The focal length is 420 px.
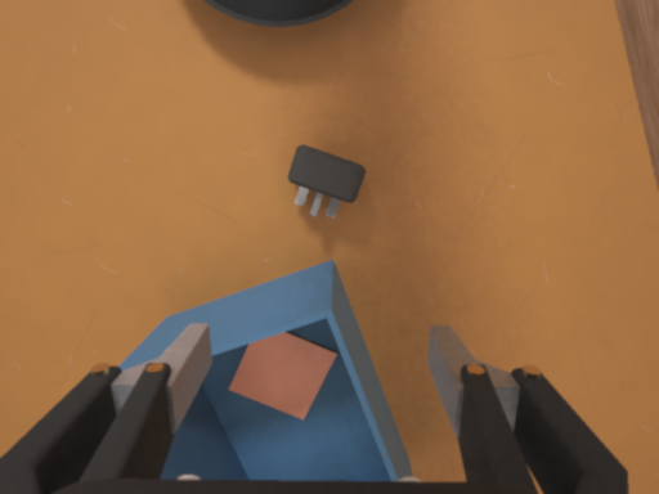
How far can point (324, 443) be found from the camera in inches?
12.99

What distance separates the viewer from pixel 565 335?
12.04 inches

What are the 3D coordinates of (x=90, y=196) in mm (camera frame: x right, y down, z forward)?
(-164, -35, 288)

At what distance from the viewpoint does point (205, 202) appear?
0.943ft

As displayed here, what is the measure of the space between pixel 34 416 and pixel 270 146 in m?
0.287

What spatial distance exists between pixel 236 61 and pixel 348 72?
7.1cm

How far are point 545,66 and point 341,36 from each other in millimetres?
128

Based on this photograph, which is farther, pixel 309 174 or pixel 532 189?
pixel 532 189

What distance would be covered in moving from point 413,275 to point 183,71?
0.205 metres

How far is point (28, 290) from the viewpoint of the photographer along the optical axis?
306 millimetres

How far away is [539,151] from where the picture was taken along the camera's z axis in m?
0.274

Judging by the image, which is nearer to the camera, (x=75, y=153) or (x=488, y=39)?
(x=488, y=39)

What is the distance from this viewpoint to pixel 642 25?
0.636m

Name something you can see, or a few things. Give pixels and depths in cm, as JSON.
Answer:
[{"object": "plug", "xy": [324, 178], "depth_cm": 24.8}, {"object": "bin", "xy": [268, 432], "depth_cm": 32.9}, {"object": "tile", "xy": [283, 372], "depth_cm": 31.1}]

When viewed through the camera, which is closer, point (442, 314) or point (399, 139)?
point (399, 139)

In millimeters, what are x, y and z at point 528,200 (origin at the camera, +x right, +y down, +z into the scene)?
(134, -32, 282)

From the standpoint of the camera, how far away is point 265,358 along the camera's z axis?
0.308 meters

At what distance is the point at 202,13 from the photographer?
25.8 cm
